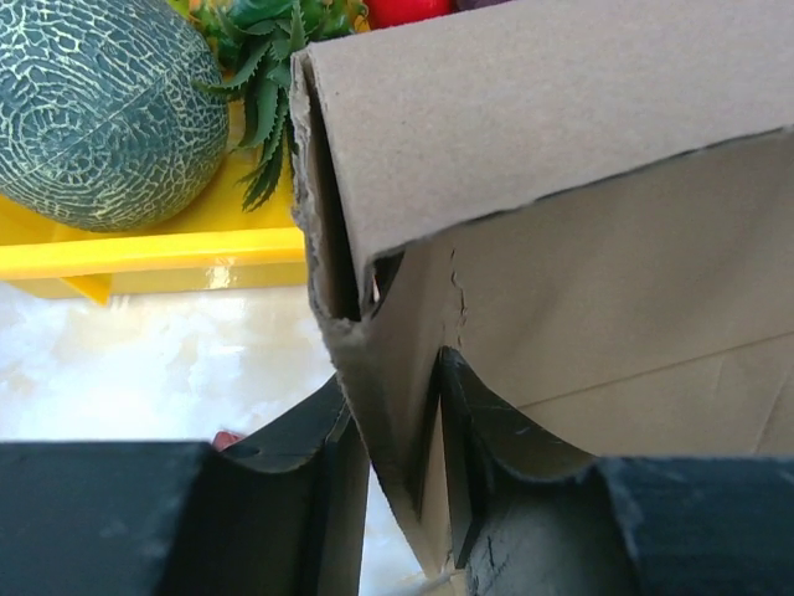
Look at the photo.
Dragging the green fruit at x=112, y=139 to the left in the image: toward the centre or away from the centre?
away from the centre
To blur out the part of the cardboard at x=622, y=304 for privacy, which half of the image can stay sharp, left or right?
left
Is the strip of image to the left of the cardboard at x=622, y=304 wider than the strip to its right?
yes
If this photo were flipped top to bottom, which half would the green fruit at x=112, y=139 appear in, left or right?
left
